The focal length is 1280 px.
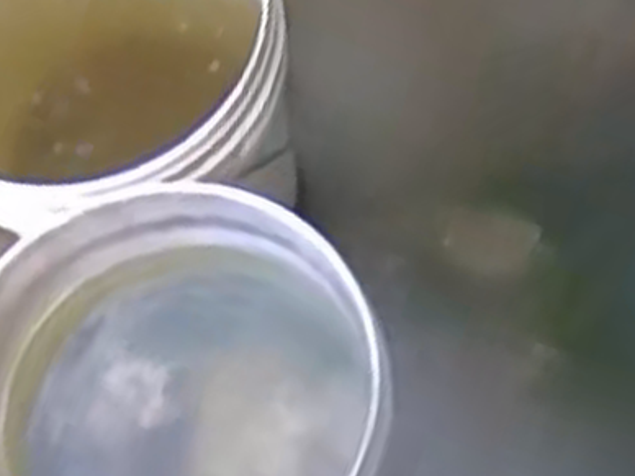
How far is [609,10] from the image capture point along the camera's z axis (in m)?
1.35

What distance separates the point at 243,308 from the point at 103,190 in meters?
0.23

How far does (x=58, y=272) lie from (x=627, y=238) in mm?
600

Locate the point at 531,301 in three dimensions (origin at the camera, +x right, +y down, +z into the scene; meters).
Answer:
(0.214, 0.064, 1.272)

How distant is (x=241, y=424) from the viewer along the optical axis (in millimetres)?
1141

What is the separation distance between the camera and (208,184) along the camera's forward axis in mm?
939

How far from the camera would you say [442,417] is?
1243 millimetres

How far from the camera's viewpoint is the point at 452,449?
4.028 feet

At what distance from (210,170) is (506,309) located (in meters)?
0.42

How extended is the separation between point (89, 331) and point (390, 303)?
34.7 centimetres

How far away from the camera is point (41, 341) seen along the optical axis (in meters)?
1.04

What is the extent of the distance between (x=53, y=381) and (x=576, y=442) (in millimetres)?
502

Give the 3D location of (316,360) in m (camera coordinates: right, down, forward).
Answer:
(-0.001, 0.112, 1.158)

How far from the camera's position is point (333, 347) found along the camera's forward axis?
1161 mm

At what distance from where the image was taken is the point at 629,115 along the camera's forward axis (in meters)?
1.31

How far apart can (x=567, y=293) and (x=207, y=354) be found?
1.245 feet

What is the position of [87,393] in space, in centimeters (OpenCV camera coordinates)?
(-19.4, 13.1, 107.8)

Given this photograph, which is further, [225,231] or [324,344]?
[324,344]

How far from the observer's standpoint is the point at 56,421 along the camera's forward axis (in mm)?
1067
